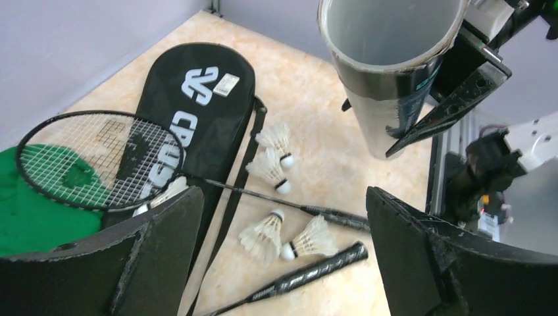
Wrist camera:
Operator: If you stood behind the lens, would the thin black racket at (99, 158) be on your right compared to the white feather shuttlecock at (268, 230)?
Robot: no
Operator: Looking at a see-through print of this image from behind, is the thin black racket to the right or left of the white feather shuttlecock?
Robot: right
